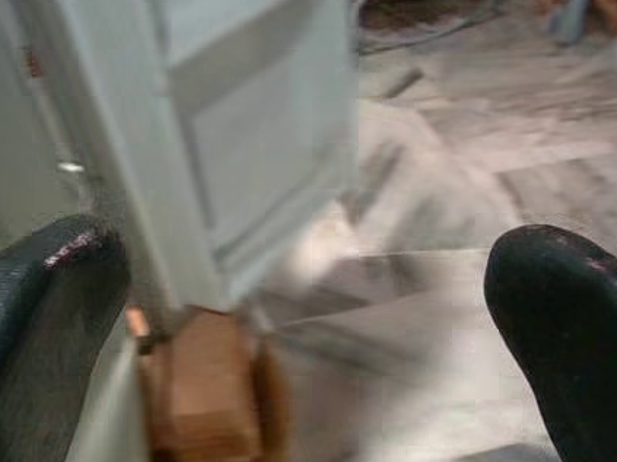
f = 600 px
Query: Less than 37 cm between the lens and the spot at column 219, row 408?
Result: No.
Query: From this vantage point, how far off is the spot at column 412, row 357? Roughly is fine.
Result: About 103 cm.
Query: What's the distance from my viewpoint to the spot at column 585, row 344? Roughly is fine.
Result: About 8 cm.
Query: Say the depth of the spot at column 134, row 37. Roughly is fine.
Result: About 53 cm.
Query: which is deeper the spot at column 111, row 178 or the spot at column 521, row 236
Result: The spot at column 111, row 178.
